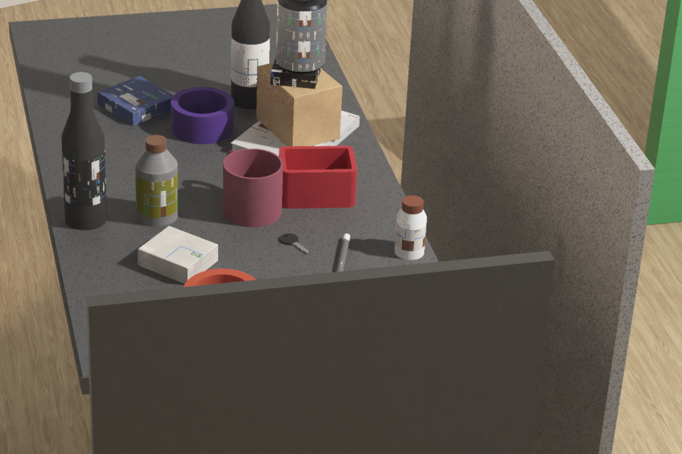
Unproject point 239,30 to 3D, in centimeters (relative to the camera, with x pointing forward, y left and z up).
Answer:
(295.5, 15.8, 30.6)

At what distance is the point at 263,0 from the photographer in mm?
5337

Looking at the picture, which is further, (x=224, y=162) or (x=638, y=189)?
(x=224, y=162)

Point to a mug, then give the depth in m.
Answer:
[252, 187], 2.695 m

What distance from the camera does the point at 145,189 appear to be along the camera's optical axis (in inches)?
105.94

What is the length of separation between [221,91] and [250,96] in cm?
6.1

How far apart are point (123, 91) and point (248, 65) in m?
0.205

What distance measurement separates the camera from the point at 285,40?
9.256 ft

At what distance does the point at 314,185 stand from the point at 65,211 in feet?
1.184

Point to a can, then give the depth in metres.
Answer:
(301, 35), 2.807 metres

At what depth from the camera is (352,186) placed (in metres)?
2.770

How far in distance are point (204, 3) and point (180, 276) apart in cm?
280.0

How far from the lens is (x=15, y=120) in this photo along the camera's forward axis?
15.445 feet

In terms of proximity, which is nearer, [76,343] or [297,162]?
[76,343]

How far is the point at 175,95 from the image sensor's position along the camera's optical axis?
2.953m

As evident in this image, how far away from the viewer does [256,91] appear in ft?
9.874

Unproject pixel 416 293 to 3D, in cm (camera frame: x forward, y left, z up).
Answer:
(220.0, -8.8, -7.7)

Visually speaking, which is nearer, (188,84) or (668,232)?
(188,84)

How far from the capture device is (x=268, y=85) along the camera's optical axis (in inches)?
114.09
